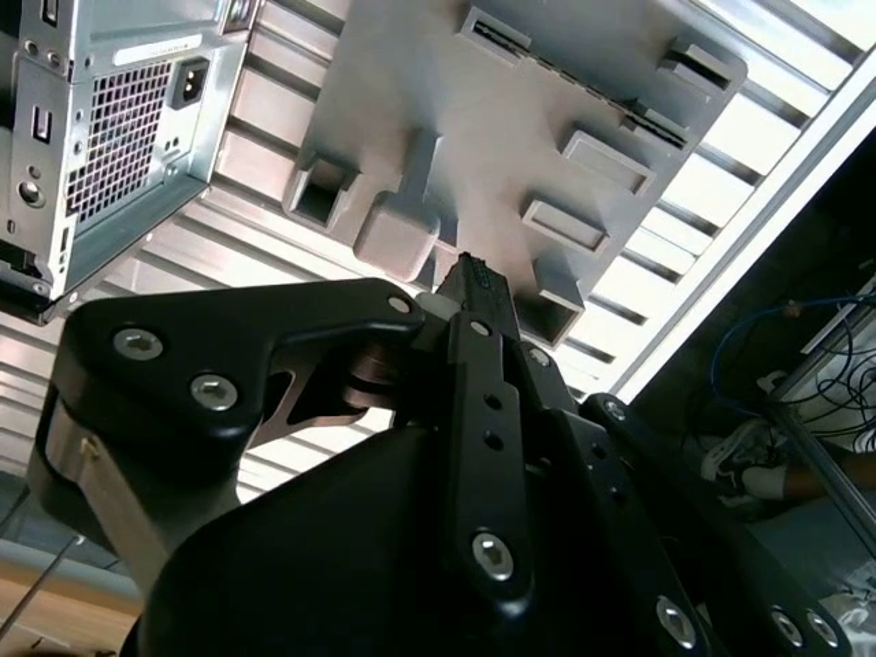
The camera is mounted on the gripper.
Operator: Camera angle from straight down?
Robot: About 32°
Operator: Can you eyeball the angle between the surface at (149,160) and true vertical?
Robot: About 1°
